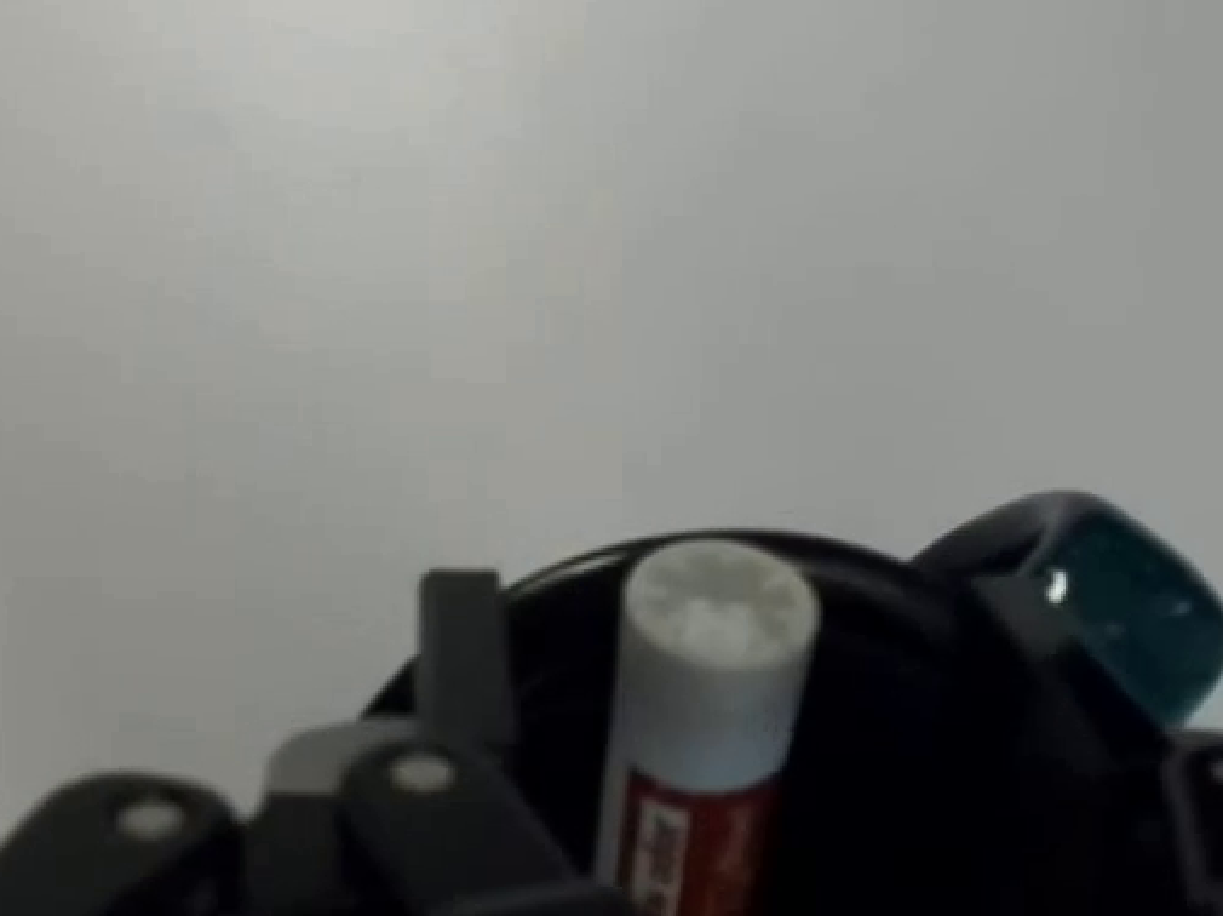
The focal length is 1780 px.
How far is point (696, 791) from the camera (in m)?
0.183
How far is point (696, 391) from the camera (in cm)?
28.4
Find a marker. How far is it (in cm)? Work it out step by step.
Pixel: (718, 621)
Edges: (609, 737), (774, 777)
Apparent size = √((774 - 609)² + (777 - 737)²) = 170 px
True size ≈ 1.7 cm
Depth = focal length × true size / apparent size = 1780 × 1.7 / 170 = 17.8 cm
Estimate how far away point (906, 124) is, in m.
0.295
